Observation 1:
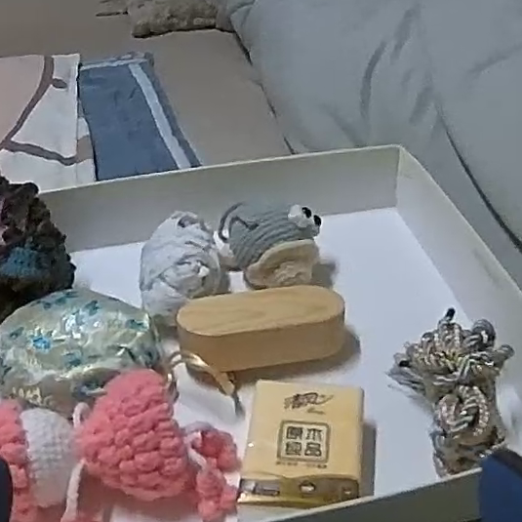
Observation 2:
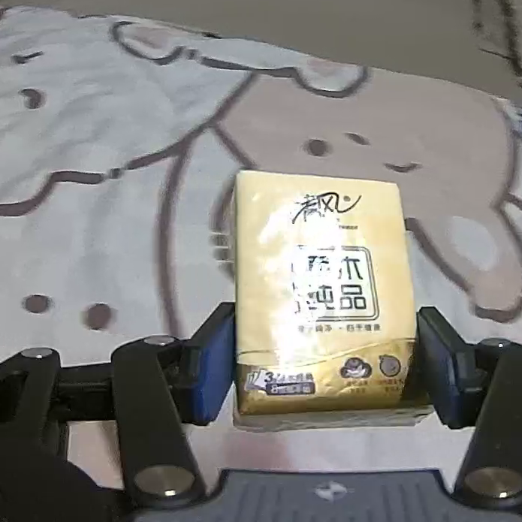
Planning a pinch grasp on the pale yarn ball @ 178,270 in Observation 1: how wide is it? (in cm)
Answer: In reality, the pale yarn ball @ 178,270 in Observation 1 is 5.5 cm wide.
